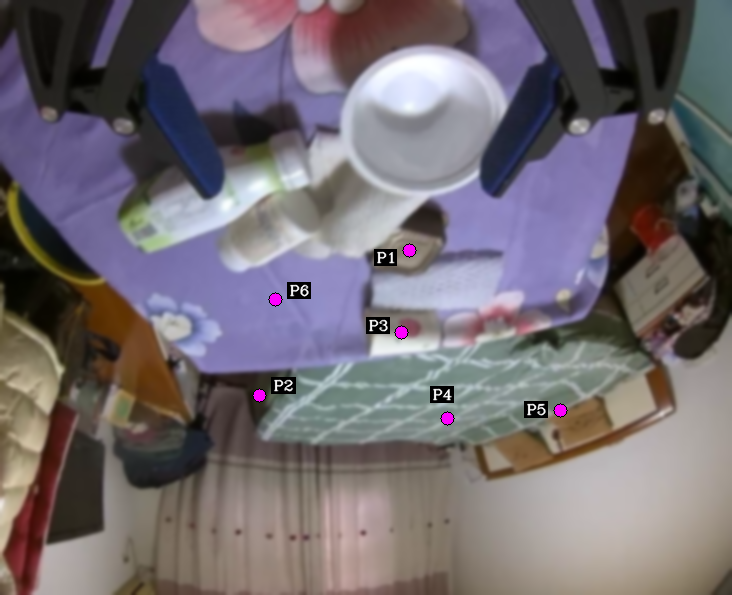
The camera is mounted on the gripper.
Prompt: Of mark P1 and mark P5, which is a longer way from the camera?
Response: From the camera's viewpoint, the farther of mark P1 and mark P5 is mark P5.

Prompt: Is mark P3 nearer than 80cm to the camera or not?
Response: yep

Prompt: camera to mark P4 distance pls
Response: In this image, the depth of mark P4 is roughly 181.2cm.

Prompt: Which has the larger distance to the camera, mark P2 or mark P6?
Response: Given mark P2 and mark P6, the farther one from the lens is mark P2.

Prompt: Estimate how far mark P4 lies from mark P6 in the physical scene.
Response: As the crow flies, mark P6 to mark P4 is 174.1cm.

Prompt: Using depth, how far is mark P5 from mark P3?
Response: The distance from mark P5 to mark P3 is 199.3cm.

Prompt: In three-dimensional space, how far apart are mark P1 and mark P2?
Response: The 3D distance between mark P1 and mark P2 comes to 169.4cm.

